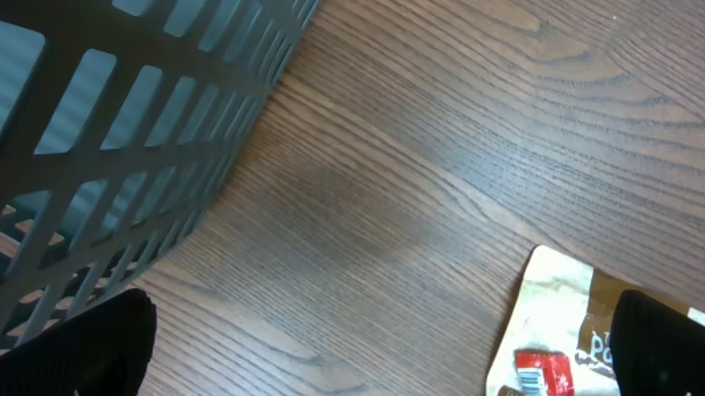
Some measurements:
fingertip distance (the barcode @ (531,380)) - 254 mm
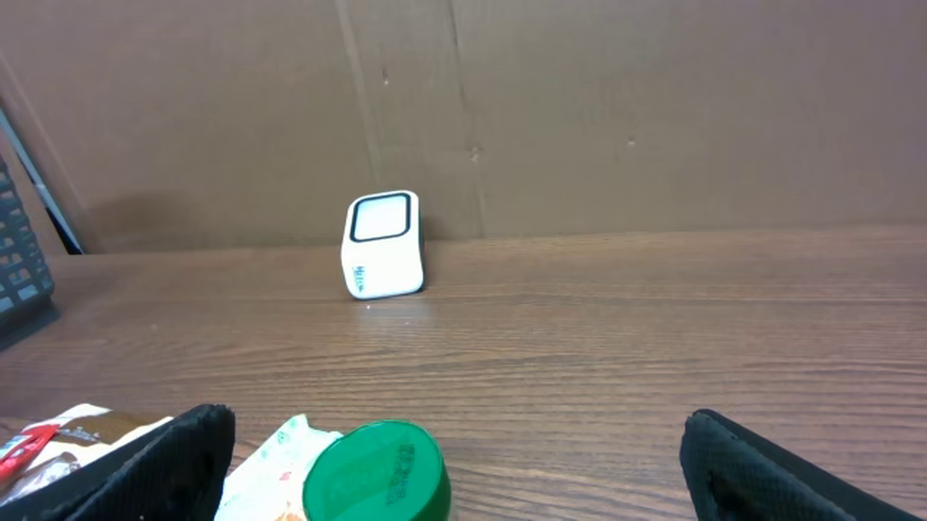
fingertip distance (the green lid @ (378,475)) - 140 mm
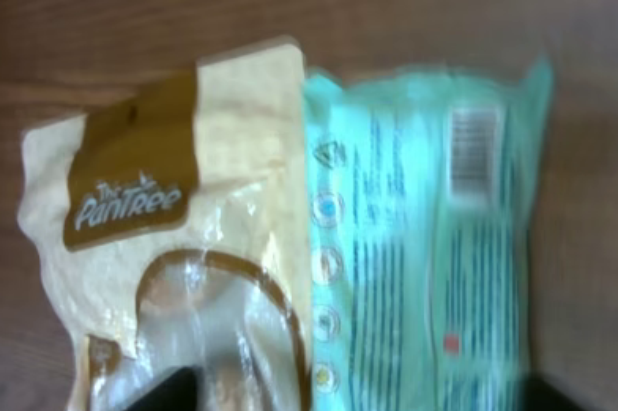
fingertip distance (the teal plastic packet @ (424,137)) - 79 mm
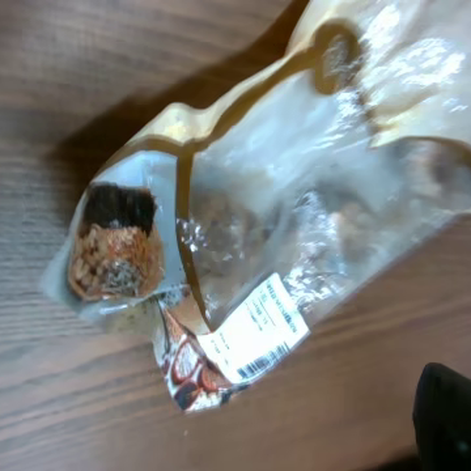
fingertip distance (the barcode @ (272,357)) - 73 mm
